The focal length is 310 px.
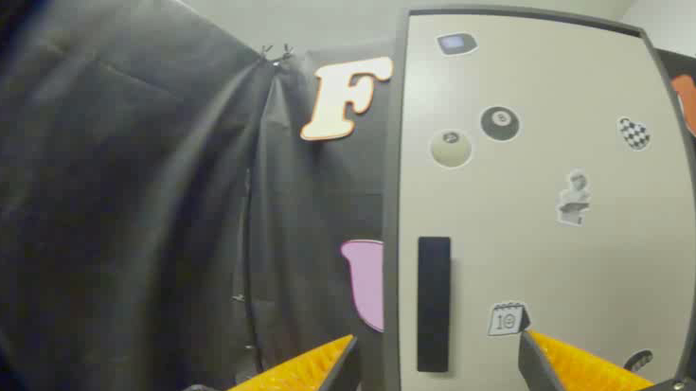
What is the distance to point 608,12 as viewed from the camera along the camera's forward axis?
3.965 feet

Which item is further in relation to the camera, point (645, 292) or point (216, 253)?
point (216, 253)

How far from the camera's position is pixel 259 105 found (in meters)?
1.136

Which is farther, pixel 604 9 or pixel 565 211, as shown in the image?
pixel 604 9

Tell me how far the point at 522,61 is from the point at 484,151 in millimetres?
159

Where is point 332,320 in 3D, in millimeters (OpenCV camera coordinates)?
(-70, 447, 919)

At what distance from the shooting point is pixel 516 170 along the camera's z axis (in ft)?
0.945

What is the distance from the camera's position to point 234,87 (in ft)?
3.348

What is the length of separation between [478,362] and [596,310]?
5.62 inches

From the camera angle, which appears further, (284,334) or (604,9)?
(604,9)

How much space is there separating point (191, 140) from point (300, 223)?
0.487m

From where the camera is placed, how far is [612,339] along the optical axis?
8.08 inches

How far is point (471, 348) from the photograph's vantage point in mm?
261

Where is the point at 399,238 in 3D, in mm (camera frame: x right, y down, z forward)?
(52, 50, 315)

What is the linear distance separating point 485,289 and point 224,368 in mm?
1110

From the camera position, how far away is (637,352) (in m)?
0.185

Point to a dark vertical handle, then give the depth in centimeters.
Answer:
[434, 304], 27.5 centimeters

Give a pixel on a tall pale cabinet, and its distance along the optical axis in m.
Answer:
(547, 242), 0.260 m

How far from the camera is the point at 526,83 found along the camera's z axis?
306mm
